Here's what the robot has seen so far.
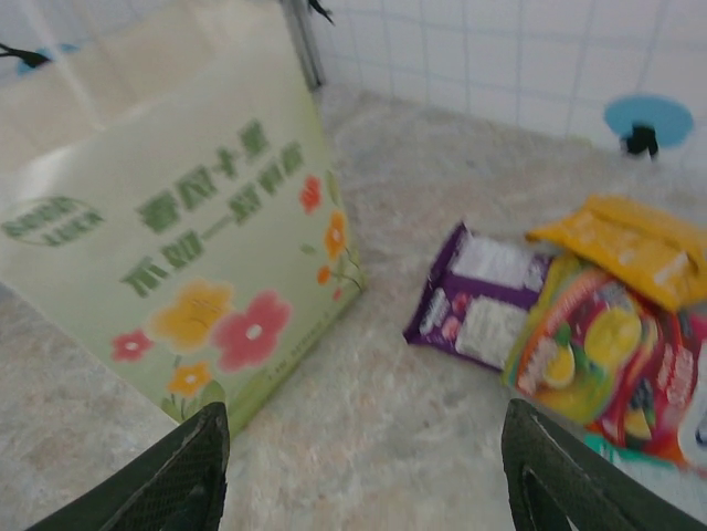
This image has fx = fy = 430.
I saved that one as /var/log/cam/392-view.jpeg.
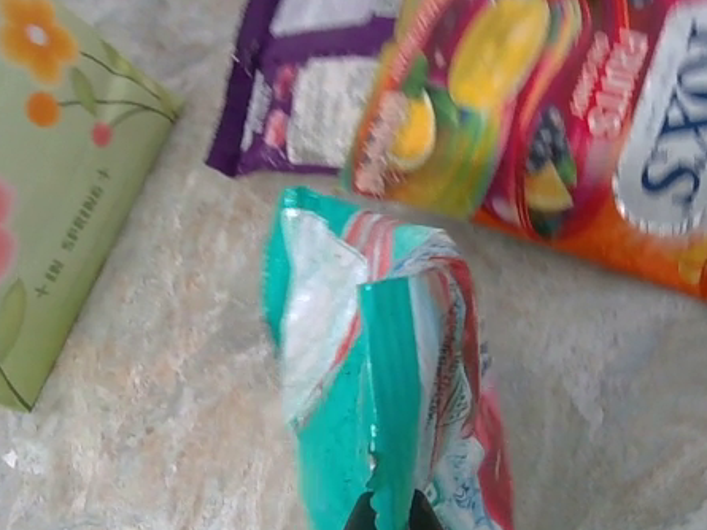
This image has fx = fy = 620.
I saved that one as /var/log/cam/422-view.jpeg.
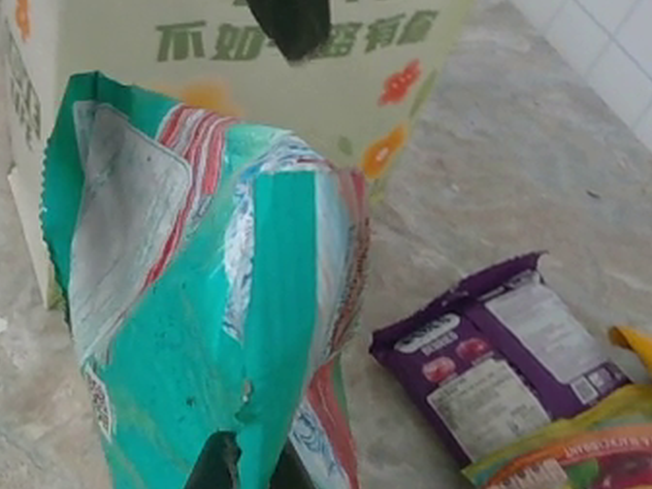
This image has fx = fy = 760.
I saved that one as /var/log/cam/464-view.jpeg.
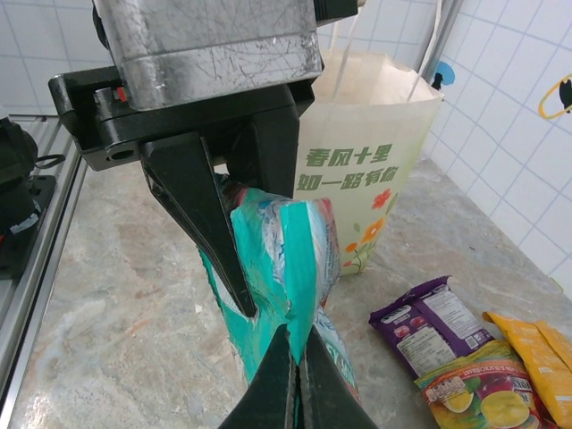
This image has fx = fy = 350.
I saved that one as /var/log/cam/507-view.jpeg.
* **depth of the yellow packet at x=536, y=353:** 37.4 cm
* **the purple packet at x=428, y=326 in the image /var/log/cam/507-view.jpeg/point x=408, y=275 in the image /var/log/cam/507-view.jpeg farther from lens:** point x=408, y=275 in the image /var/log/cam/507-view.jpeg
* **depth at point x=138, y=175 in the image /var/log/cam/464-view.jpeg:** 15.5 cm
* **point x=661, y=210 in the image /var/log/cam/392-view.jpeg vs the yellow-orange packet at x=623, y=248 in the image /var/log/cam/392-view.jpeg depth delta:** 8.5 cm
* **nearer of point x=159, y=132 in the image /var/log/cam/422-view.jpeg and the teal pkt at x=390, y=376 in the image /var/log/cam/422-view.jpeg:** the teal pkt at x=390, y=376 in the image /var/log/cam/422-view.jpeg
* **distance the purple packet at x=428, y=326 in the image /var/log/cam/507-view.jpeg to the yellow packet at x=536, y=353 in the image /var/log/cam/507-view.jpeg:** 11.1 cm
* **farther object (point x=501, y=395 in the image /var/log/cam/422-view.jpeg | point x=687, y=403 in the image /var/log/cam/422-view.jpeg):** point x=501, y=395 in the image /var/log/cam/422-view.jpeg
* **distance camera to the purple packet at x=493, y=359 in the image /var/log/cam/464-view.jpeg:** 43.5 cm
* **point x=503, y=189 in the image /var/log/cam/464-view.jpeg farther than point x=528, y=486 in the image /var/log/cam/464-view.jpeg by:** 21.4 cm
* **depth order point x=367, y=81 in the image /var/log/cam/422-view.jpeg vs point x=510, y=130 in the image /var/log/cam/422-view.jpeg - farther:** point x=367, y=81 in the image /var/log/cam/422-view.jpeg
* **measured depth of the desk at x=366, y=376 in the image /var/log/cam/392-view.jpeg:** 37.2 cm
